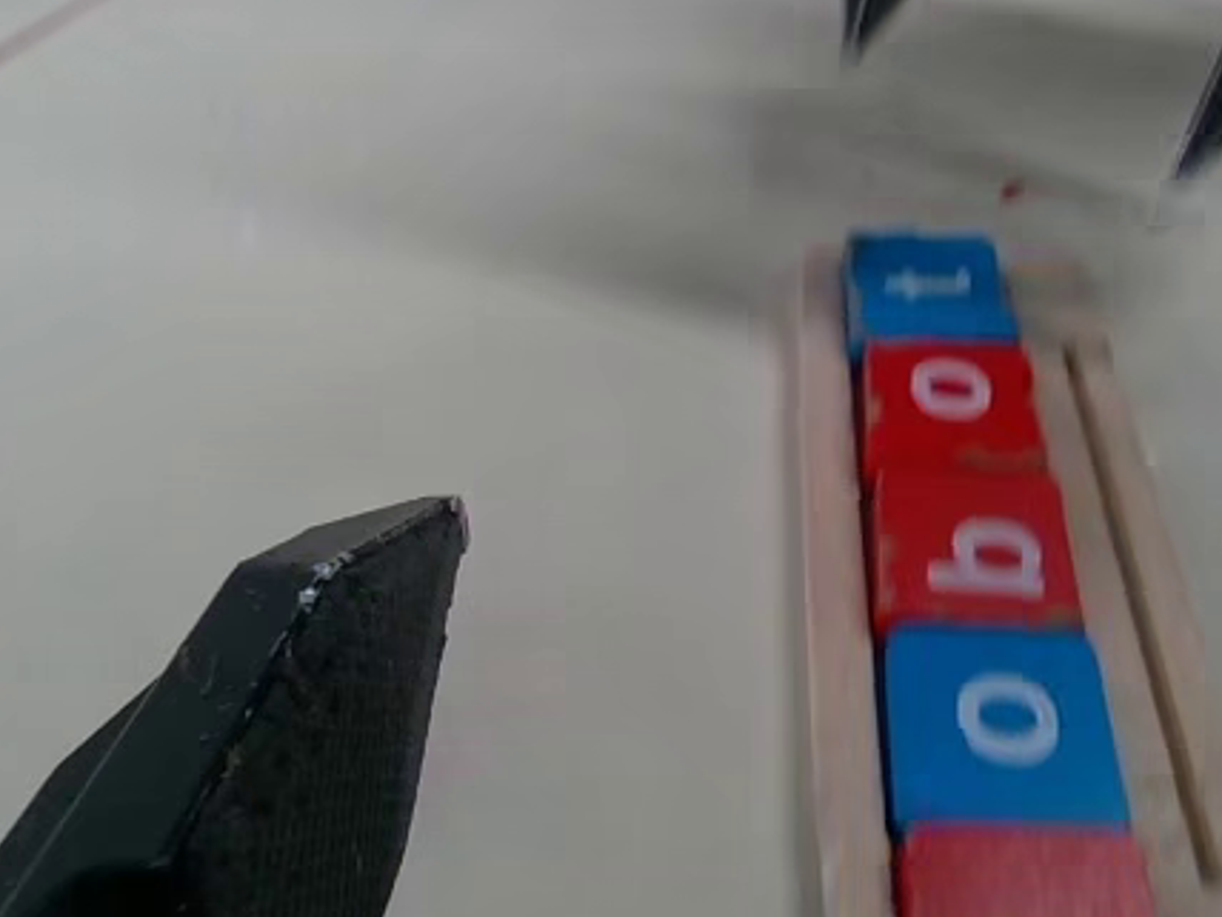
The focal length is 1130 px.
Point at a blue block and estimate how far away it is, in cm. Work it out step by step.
Pixel: (997, 738)
Endpoints: (887, 731), (1110, 725)
Size in pixels = √((1110 − 887)² + (731 − 725)²) = 223 px
True size ≈ 2.9 cm
Depth = focal length × true size / size in pixels = 1130 × 2.9 / 223 = 14.7 cm
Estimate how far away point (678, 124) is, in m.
0.282
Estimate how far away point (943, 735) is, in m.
0.142
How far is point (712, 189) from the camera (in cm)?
26.3
